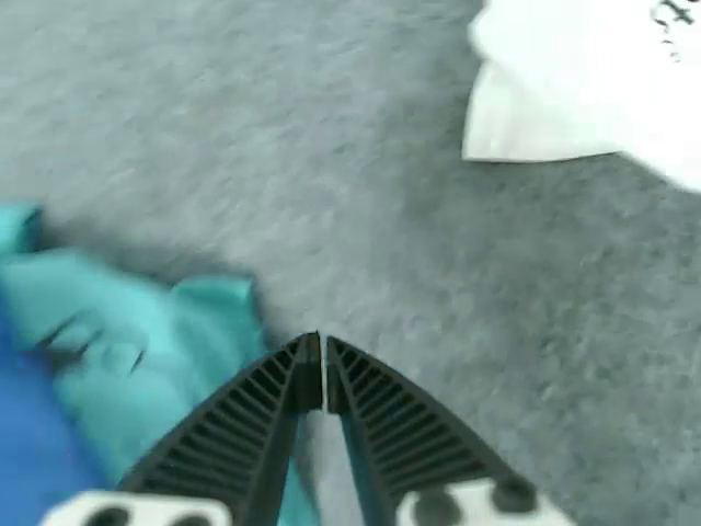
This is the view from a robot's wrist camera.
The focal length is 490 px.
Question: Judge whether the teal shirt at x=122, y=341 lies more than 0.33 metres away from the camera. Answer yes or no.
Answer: No.

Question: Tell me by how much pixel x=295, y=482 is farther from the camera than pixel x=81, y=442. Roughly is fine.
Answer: That's about 0.07 metres.

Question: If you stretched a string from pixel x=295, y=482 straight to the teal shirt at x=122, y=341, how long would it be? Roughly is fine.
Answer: That's roughly 0.10 metres.

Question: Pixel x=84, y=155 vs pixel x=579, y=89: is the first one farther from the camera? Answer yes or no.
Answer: Yes.

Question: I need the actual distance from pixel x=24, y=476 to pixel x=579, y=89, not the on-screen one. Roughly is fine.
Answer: approx 0.27 metres

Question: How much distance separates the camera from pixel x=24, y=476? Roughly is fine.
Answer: 0.15 metres or so.

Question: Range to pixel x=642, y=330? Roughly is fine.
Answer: Roughly 0.23 metres from the viewpoint.

